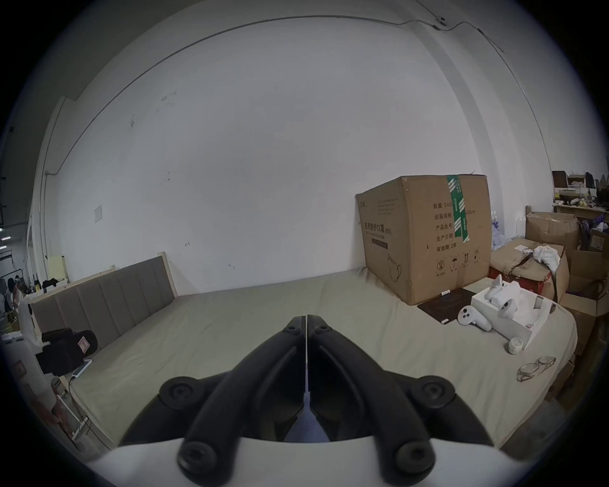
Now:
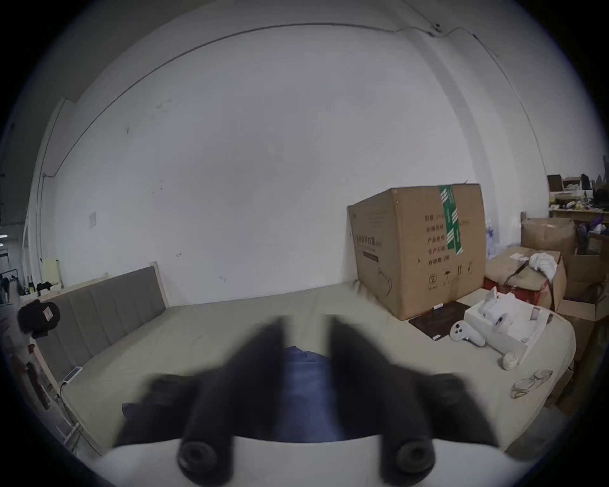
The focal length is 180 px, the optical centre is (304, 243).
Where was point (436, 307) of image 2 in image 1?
[443, 293]
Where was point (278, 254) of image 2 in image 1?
[287, 242]
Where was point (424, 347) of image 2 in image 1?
[432, 331]
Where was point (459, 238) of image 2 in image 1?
[466, 226]
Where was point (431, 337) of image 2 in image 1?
[439, 321]
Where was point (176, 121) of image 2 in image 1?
[182, 112]
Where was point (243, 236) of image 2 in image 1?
[253, 224]
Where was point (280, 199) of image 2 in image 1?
[289, 187]
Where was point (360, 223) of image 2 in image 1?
[368, 211]
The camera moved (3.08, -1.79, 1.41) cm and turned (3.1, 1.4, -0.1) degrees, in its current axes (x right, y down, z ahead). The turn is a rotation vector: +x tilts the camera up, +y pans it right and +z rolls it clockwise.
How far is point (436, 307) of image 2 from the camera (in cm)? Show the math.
In image 1: (443, 293)
Lens distortion: too large to triangulate
Depth ≈ 58.0 cm
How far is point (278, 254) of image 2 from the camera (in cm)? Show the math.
In image 1: (287, 242)
Lens distortion: small
Corrected for the turn = (287, 242) rotated by (-3.1, -1.4, 0.1) degrees = (283, 252)
Shift in x = 283 - 278 = 5 px, too small to triangulate
Depth ≈ 116.5 cm
